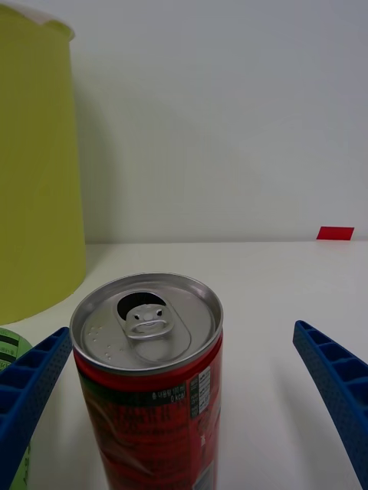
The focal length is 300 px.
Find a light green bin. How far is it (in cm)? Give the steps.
Location: (34, 169)
Edges: (42, 18), (42, 310)
Size in pixels = 310 - 18 = 292 px
Physical size ≈ 22.9 cm
Distance = focal length × physical size / size in pixels = 300 × 22.9 / 292 = 23.5 cm
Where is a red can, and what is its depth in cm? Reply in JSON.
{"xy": [153, 383], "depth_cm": 8.5}
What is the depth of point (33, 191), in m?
0.235
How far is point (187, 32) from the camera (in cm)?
29.9
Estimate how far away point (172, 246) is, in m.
0.394
